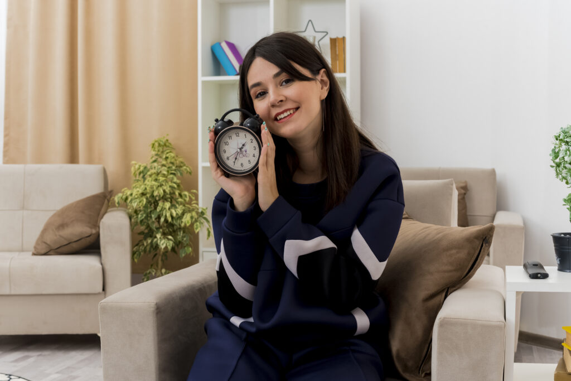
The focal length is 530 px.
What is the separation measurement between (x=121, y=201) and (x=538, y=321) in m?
2.46

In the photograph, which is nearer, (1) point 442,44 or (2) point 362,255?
(2) point 362,255

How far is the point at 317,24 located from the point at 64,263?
211 cm

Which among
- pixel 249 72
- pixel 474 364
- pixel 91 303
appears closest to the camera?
pixel 474 364

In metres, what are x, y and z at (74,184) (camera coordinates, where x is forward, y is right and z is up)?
(3.16, -1.25, 0.03)

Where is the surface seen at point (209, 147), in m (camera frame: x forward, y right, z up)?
(1.24, -0.18, 0.10)

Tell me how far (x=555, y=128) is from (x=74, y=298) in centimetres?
258

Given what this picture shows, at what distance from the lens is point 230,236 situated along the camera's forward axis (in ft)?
4.02

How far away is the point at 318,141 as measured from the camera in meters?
1.37

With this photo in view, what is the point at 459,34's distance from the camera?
3211mm

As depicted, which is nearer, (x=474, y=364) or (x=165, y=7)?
(x=474, y=364)

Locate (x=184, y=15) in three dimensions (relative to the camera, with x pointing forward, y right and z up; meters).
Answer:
(3.65, -0.69, 1.20)

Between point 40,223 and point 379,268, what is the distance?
99.7 inches

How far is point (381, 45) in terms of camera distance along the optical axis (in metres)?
3.41

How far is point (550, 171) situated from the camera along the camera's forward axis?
276 centimetres

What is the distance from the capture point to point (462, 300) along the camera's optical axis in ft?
3.86

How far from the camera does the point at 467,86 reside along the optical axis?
3.21 meters

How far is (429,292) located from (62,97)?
10.6ft

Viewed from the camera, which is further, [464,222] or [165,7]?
[165,7]

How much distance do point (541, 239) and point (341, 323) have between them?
2.04 meters

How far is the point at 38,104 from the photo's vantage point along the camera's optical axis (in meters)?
3.74

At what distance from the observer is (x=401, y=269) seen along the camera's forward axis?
136 cm

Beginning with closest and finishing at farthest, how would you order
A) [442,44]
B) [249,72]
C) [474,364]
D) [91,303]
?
[474,364] < [249,72] < [91,303] < [442,44]
